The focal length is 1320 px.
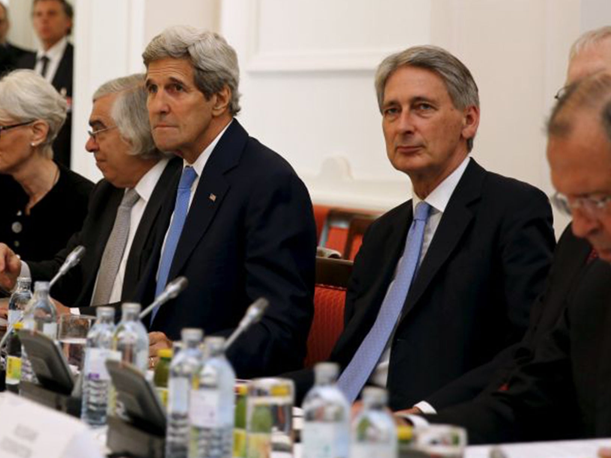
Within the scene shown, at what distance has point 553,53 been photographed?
3.89 m

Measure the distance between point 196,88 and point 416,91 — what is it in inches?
25.9

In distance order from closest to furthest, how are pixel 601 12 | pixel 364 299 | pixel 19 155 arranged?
pixel 364 299 < pixel 601 12 < pixel 19 155

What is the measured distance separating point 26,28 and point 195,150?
21.2ft

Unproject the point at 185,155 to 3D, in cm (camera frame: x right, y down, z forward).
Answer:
(-32, -20, 356)

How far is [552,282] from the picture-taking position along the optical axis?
2600 mm

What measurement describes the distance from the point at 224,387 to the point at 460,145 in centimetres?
151

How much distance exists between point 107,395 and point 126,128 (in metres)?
1.83

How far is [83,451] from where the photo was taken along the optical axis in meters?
1.76

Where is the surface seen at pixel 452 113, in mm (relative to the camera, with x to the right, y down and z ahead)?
(353, -278, 3169)

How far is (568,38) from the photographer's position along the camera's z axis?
3.83m

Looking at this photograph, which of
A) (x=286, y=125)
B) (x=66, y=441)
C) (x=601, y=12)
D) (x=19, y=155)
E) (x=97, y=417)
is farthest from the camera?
(x=286, y=125)

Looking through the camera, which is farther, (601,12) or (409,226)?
(601,12)

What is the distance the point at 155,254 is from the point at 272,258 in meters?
0.40

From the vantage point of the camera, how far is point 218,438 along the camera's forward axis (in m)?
1.81

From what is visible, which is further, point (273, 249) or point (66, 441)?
point (273, 249)

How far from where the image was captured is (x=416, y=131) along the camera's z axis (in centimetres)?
314

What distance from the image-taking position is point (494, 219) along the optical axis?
2.99 metres

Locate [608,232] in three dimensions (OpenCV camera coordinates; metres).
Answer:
(0.46, 0.01, 1.99)

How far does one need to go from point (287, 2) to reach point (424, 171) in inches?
107

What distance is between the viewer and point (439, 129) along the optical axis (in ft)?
10.3

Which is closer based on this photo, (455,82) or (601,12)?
(455,82)

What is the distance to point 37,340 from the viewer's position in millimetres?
2398
